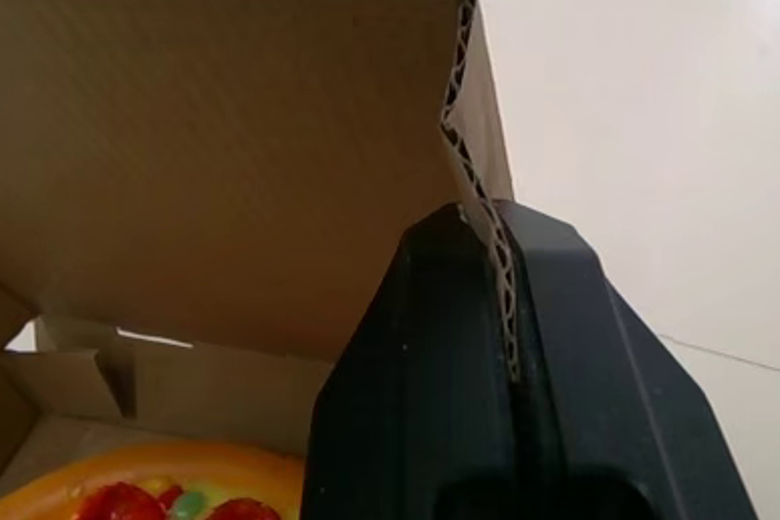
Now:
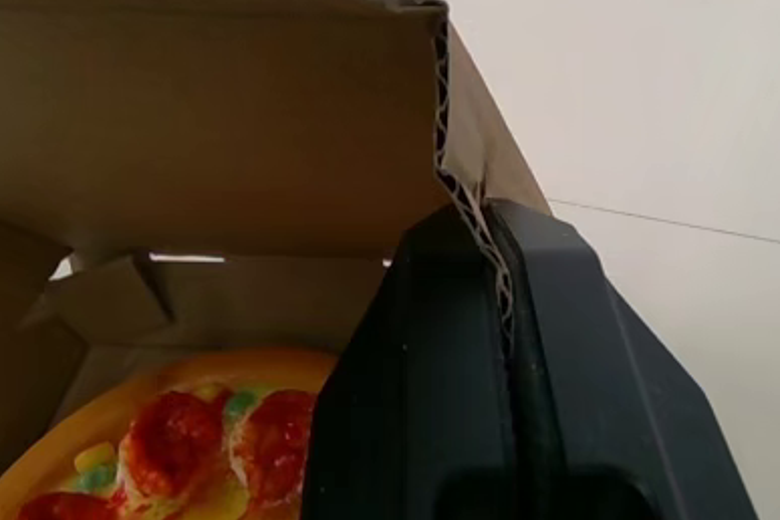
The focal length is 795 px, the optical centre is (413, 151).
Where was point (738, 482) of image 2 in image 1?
on the gripper
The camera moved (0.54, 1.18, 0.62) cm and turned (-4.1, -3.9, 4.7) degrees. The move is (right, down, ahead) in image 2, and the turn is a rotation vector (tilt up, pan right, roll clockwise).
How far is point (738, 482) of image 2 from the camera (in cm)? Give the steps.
Match in image 1: it moves with the camera, so can't triangulate
Estimated depth ≈ 6.0 cm
